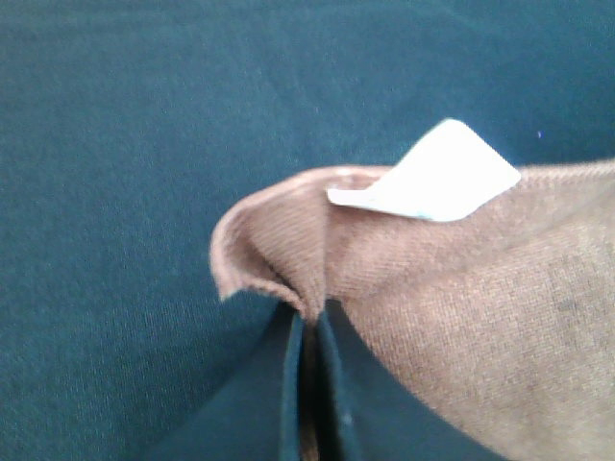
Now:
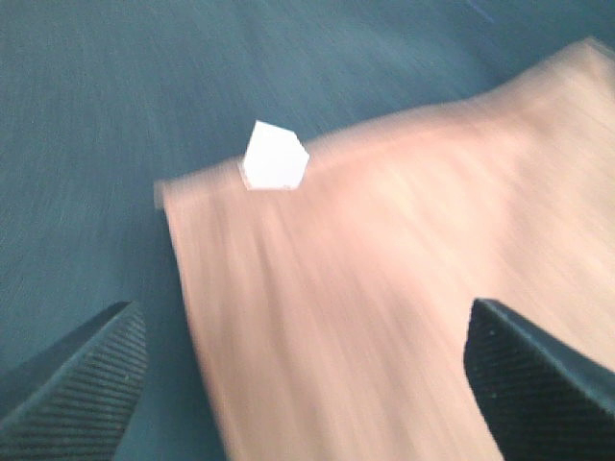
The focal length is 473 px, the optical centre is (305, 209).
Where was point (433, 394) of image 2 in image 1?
out of view
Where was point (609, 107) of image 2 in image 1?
out of view
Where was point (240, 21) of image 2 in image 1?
[294, 123]
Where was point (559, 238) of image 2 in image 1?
out of view
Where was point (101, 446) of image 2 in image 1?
on the gripper
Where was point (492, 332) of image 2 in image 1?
on the gripper
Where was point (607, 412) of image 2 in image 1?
on the gripper
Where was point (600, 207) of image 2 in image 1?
out of view
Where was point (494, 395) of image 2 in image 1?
on the gripper
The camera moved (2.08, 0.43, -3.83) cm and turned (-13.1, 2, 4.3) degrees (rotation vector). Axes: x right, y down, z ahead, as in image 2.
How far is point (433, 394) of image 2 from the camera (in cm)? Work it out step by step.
Match in image 1: out of view, so can't triangulate
Depth ≈ 25.0 cm
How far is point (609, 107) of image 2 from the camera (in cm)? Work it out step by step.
Match in image 1: out of view, so can't triangulate
Depth ≈ 32.0 cm
